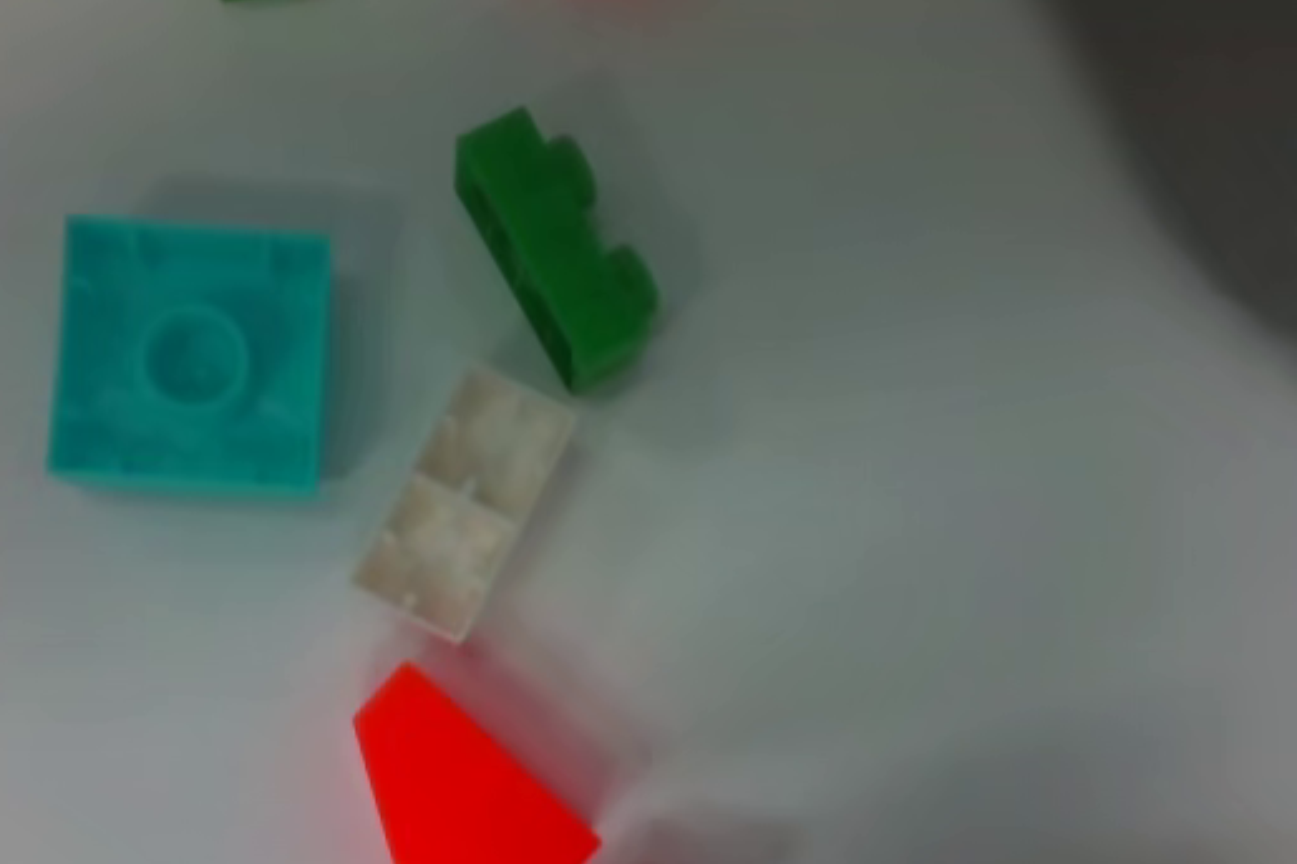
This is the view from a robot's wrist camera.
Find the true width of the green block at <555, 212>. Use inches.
approx. 0.6 inches
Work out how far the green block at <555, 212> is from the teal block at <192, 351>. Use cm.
approx. 4.7 centimetres
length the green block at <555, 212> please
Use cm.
approx. 3.4 centimetres
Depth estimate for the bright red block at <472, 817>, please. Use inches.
approx. 7.0 inches
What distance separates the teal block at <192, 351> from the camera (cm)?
approx. 18.6 centimetres
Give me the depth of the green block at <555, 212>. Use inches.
approx. 7.3 inches
